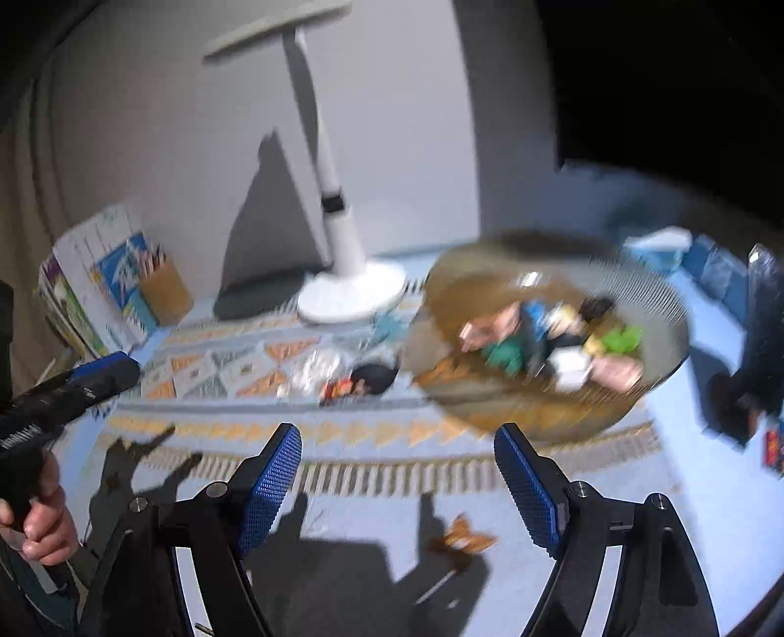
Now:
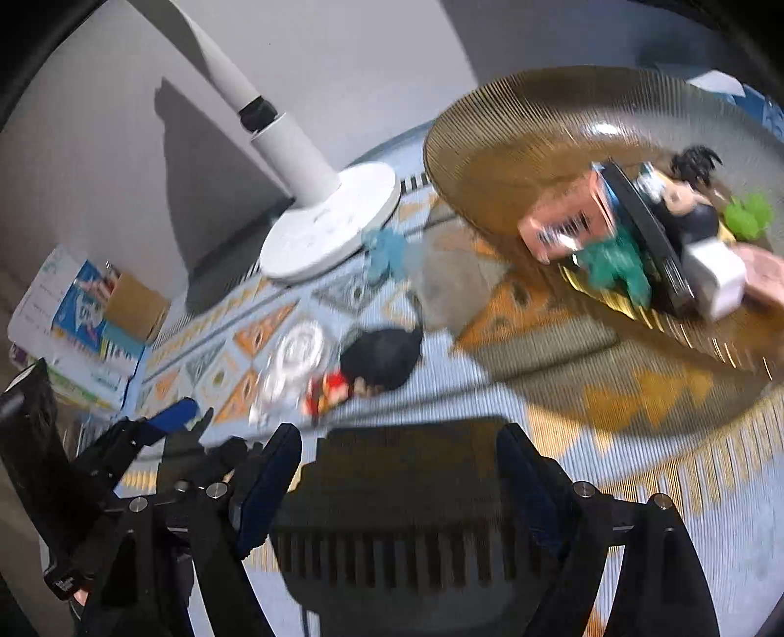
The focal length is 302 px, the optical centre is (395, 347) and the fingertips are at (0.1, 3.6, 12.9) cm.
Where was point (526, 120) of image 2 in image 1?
[493, 270]
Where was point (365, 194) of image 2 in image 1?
[381, 284]
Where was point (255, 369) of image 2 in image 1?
[280, 370]
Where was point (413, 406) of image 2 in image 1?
[383, 404]
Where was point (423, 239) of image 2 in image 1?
[409, 327]
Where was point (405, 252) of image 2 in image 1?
[397, 330]
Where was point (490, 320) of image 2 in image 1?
[436, 372]
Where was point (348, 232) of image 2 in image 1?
[366, 306]
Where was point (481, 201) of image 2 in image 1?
[447, 312]
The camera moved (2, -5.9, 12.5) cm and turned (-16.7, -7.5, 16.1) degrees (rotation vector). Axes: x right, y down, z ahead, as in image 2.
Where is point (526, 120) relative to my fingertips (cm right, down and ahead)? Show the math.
Match in image 1: (493, 270)
Lens distortion: too large to triangulate
Depth ~ 16.4 cm
Right of the camera ~ 9.9 cm
Down from the camera ~ -17.1 cm
From the fingertips = (right, down, depth) - fingertips = (9.9, -17.1, 16.4) - (0.1, 3.6, 12.9) = (9.8, -20.7, 3.5) cm
If I closed now, would that point be between the fingertips? no
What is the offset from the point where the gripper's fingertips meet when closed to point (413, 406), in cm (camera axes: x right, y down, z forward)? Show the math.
Match in image 1: (383, 404)
Lens distortion: small
Corrected for the turn = (383, 404) rotated by (16.7, 7.5, -16.1) degrees = (426, 312)
Shift in y = 312 - 406 = -94 px
Pixels from centre = 312 - 347 = -35 px
Depth = (focal length * move down - pixels from centre * move ahead) / shift = (302 * (-5.9) - (-35) * 12.5) / (-94) = (-1781.8 - (-437.5)) / (-94) = -1344.3 / (-94) = 14.3 cm
Right of the camera = (x - centre x) * depth / focal length = (413 - 395) * 14.3 / 302 = 0.9 cm
Down from the camera = (y - centre y) * depth / focal length = (406 - 347) * 14.3 / 302 = 2.8 cm
From the fingertips = (right, down, depth) - fingertips = (0.9, 2.8, 14.3) - (0.1, 3.6, 12.9) = (0.8, -0.8, 1.4) cm
If I closed now, would that point be between the fingertips? no
